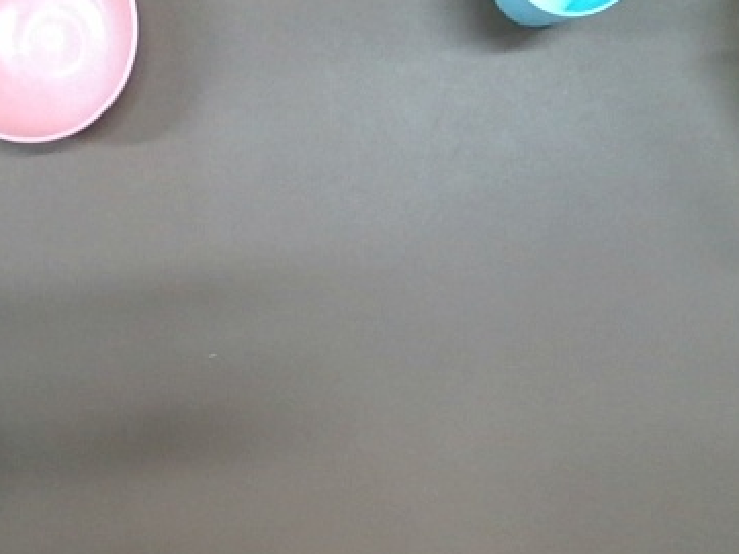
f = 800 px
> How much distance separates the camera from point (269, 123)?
Point (269, 123) sits 0.523 meters from the camera.
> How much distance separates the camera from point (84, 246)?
Point (84, 246) sits 0.524 meters from the camera.
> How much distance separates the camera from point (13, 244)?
Point (13, 244) sits 0.520 meters from the camera.
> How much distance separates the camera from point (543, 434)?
Point (543, 434) sits 0.561 meters from the camera.
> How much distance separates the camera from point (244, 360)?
Point (244, 360) sits 0.541 meters from the camera.
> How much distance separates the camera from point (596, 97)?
Point (596, 97) sits 0.535 meters from the camera.
